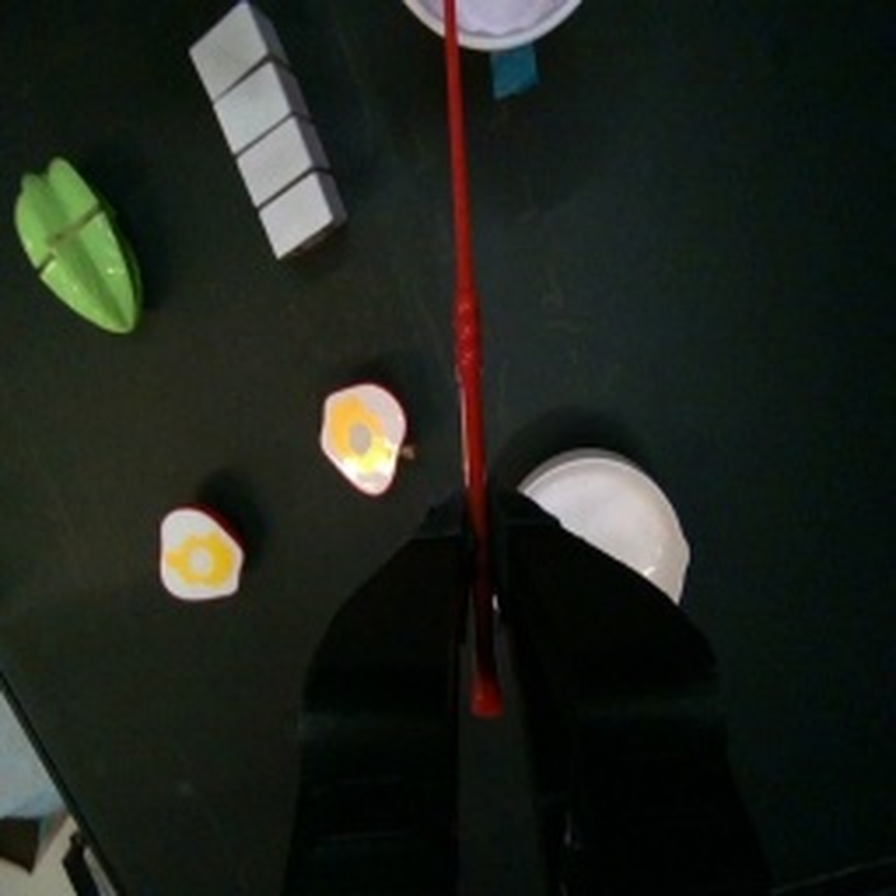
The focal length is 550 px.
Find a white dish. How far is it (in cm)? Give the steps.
Location: (603, 498)
Edges: (548, 463), (688, 556)
Size in the image = sqrt((688 - 548)^2 + (556 - 463)^2) = 168 px
Physical size: about 9.8 cm
Depth = focal length * physical size / size in the image = 550 * 9.8 / 168 = 32.1 cm
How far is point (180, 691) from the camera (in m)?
0.412
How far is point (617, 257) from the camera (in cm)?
32.3
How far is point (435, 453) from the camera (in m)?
0.357
